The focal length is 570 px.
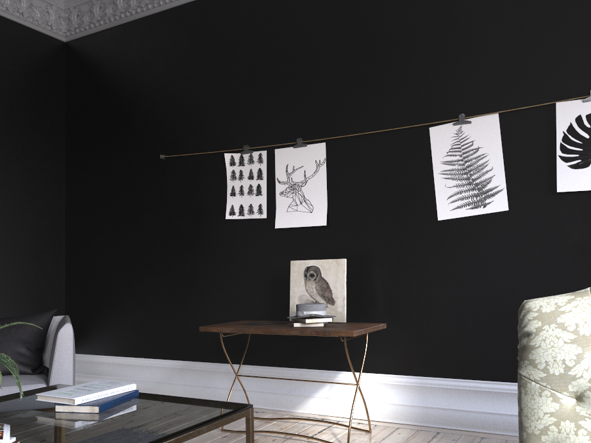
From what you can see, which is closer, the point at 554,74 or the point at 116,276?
the point at 554,74

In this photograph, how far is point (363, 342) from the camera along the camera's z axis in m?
4.14

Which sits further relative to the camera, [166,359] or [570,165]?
[166,359]

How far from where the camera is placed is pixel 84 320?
5.55 metres

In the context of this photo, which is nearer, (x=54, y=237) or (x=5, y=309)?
(x=5, y=309)

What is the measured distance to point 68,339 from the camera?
3.35m

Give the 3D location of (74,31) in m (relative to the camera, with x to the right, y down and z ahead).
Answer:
(-2.25, -1.93, 5.82)

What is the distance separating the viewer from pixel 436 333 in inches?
153

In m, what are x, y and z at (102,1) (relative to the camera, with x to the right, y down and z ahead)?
(-1.89, -2.16, 5.65)

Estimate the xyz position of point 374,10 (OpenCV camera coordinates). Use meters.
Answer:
(0.59, -1.57, 4.29)

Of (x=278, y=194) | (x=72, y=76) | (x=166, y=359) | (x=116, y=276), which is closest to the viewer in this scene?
(x=278, y=194)

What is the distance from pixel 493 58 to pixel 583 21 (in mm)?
557

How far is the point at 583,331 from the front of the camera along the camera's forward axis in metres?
1.83

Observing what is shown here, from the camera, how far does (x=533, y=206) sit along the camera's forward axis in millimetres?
3651

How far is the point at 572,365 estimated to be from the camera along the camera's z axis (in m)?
1.81

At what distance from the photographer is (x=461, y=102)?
3.92 m

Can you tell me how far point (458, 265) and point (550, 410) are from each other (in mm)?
2076

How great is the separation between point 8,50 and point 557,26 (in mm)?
4693

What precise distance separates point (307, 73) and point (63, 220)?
9.77ft

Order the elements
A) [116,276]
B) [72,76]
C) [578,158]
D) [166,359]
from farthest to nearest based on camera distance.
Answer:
[72,76] → [116,276] → [166,359] → [578,158]

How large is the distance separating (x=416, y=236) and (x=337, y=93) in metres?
1.26

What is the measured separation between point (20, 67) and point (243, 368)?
357 centimetres

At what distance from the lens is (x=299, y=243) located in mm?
4454
